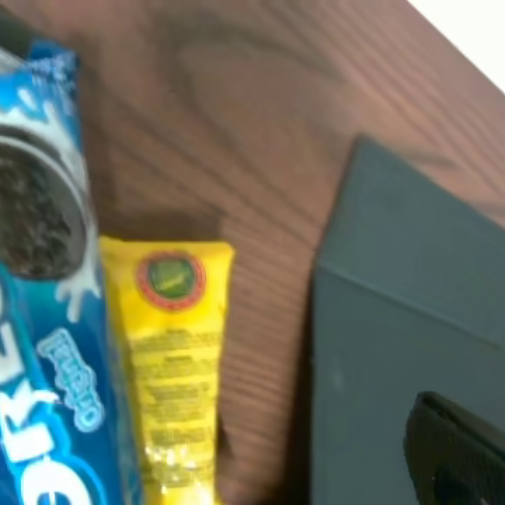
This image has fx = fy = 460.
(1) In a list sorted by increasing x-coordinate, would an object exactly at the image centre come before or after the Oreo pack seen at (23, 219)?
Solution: After
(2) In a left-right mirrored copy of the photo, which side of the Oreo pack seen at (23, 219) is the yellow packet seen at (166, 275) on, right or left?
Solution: Left
